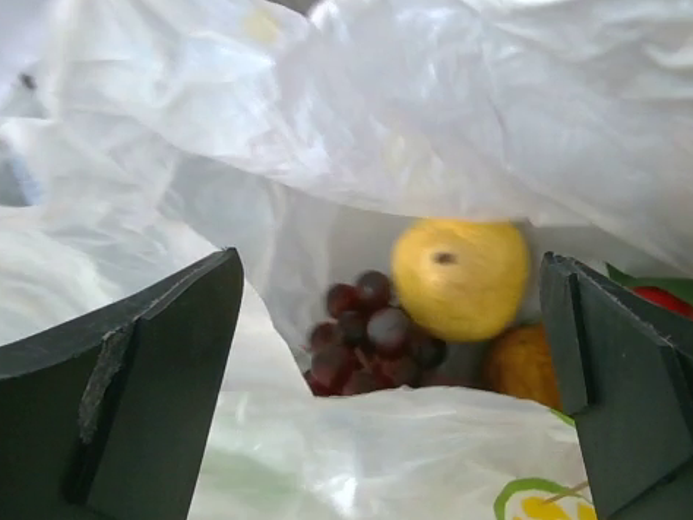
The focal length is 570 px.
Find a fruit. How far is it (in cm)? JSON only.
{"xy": [459, 270], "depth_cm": 26.4}
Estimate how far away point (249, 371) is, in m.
0.174
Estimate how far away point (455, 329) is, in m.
0.279
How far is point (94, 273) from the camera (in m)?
0.166
